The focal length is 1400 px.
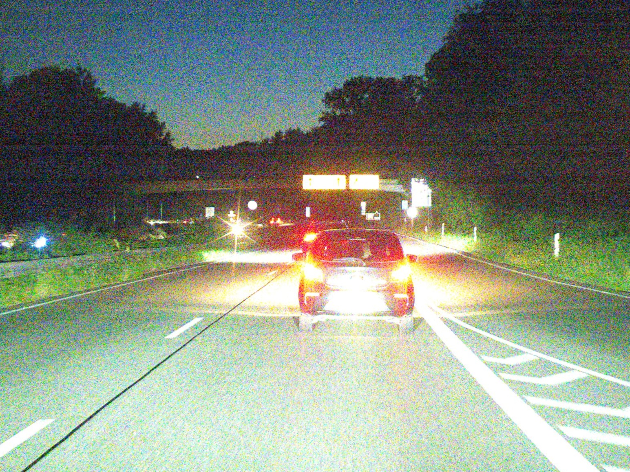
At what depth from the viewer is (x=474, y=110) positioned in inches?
3022

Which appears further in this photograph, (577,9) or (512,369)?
(577,9)

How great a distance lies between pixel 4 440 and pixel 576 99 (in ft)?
111

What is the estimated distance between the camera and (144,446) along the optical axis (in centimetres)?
962

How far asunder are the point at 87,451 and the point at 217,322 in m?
12.2

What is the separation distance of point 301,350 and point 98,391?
15.4 ft

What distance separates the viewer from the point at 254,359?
51.7ft

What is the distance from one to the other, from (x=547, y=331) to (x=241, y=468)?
12276 millimetres

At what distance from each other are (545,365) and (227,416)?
221 inches

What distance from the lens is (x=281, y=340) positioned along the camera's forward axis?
1843 centimetres

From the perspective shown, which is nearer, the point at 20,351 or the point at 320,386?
the point at 320,386

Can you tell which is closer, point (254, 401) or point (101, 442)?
point (101, 442)

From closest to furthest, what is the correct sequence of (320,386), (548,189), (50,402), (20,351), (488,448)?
(488,448) < (50,402) < (320,386) < (20,351) < (548,189)

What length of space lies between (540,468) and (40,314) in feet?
52.2

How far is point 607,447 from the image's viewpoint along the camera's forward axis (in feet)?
31.8

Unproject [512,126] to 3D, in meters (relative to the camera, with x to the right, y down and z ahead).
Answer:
(9.01, -4.96, 63.68)

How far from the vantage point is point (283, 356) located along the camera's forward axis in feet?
53.2

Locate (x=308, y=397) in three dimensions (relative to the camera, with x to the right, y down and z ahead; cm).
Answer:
(-6, 143, 1246)

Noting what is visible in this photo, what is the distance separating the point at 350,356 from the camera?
16.3 metres

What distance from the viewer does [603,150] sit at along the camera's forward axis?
42060 mm

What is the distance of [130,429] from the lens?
34.2ft

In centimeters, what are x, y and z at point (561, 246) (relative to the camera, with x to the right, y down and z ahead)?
(828, 36, 4687)

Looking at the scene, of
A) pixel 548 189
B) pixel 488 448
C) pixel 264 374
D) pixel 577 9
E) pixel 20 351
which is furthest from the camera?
pixel 548 189
